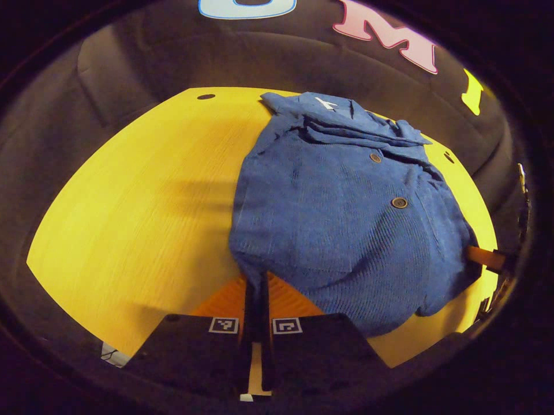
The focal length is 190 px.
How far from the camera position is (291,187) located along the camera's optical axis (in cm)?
20.3

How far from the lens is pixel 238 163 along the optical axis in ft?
0.728

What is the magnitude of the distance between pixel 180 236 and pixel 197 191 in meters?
0.062

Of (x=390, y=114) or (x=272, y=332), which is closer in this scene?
(x=272, y=332)

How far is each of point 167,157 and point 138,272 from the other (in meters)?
0.183

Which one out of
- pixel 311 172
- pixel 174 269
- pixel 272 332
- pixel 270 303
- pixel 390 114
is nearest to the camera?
pixel 272 332

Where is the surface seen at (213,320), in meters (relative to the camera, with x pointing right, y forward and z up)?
(-0.031, 0.075, -0.067)

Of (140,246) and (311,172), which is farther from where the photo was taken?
(311,172)

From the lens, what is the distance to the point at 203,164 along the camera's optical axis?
21.7 centimetres

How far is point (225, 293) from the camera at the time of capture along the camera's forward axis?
0.355 feet

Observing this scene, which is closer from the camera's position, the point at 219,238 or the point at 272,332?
the point at 272,332

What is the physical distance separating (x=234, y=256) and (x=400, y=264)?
164 millimetres

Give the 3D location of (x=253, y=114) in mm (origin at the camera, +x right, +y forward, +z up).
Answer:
(-40, 309, 201)

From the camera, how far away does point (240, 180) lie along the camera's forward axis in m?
0.199

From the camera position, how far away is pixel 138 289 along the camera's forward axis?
120mm

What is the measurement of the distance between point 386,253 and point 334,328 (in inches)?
4.62

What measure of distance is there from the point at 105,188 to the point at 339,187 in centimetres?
32.3

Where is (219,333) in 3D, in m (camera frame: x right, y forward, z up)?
(-0.026, 0.066, -0.069)

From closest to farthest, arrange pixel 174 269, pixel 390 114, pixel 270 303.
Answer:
pixel 270 303
pixel 174 269
pixel 390 114

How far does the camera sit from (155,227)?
16.0cm

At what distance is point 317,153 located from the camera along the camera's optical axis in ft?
0.809

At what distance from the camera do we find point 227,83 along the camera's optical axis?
0.412 m

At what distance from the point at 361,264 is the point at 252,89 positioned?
0.530 meters
